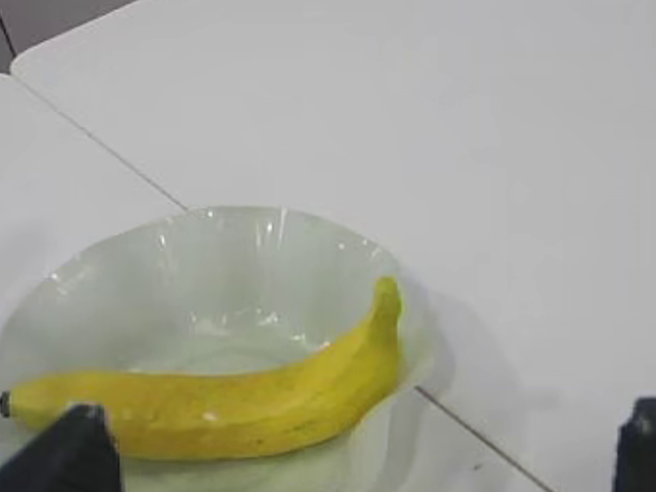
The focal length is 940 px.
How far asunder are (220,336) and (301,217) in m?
0.082

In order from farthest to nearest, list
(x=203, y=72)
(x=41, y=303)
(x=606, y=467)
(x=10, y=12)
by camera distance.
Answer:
1. (x=10, y=12)
2. (x=203, y=72)
3. (x=41, y=303)
4. (x=606, y=467)

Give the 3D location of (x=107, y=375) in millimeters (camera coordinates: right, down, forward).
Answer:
(-108, 63, 473)

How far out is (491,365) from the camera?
504mm

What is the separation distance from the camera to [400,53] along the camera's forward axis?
2.474 ft

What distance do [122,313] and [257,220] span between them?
90mm

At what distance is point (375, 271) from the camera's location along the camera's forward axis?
19.21 inches

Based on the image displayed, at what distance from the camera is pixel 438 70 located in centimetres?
72.8

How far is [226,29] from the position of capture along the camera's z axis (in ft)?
2.689

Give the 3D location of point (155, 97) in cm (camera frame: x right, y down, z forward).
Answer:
(-13.5, -11.7, 75.0)

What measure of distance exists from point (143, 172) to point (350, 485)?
0.324m

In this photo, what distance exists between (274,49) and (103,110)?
14.8 centimetres

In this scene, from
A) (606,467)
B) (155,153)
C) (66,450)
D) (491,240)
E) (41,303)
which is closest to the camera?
(66,450)

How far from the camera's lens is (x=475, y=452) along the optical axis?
1.529 feet

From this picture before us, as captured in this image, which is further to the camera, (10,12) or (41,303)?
(10,12)

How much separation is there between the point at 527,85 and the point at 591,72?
5.0 centimetres

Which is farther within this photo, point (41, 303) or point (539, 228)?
point (539, 228)

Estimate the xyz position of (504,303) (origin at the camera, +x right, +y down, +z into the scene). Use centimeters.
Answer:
(10.1, 3.3, 53.6)

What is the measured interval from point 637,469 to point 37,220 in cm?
58.9

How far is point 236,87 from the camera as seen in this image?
2.442ft

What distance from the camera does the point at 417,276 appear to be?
561 millimetres

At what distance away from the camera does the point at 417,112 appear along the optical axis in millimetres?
689
